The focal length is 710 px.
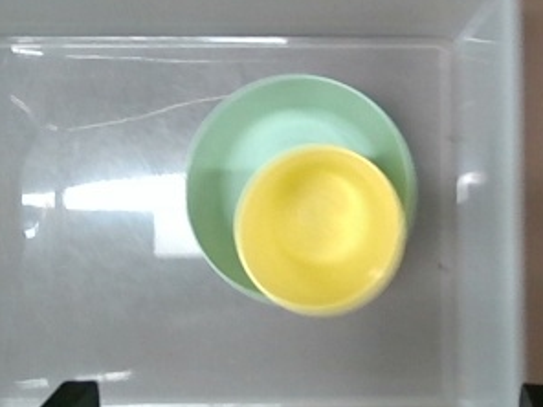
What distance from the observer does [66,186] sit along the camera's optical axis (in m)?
0.43

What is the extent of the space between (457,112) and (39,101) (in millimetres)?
243

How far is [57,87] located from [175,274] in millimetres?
128

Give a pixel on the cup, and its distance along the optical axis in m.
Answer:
[320,231], 0.360 m

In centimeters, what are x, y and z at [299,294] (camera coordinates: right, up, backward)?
(1.4, -4.3, -34.0)

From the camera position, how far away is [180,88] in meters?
0.42

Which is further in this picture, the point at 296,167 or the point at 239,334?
the point at 239,334

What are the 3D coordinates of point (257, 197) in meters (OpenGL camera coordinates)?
(-0.006, 0.003, -0.349)

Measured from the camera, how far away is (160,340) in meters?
0.42

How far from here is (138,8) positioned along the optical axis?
0.38 meters

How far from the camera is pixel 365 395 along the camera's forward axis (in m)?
0.41

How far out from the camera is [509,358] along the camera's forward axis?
1.026ft

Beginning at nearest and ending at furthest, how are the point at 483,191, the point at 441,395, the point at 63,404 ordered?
the point at 63,404, the point at 483,191, the point at 441,395

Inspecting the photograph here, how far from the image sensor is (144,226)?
16.66 inches

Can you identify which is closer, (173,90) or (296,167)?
(296,167)

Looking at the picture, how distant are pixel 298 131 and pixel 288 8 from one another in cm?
7.5

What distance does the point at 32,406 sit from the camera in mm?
430

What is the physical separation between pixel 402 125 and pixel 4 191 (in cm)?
23.3

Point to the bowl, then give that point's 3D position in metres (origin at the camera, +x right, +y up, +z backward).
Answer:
[255, 140], at (-0.008, 0.037, -0.413)
